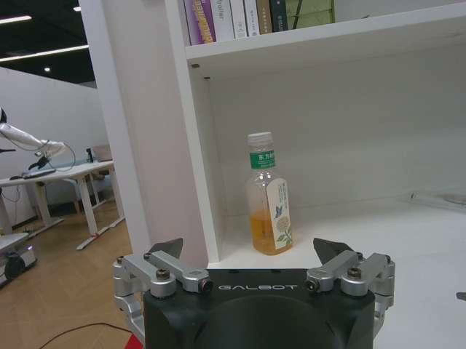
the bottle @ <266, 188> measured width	6.9 centimetres
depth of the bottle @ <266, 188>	45.8 centimetres
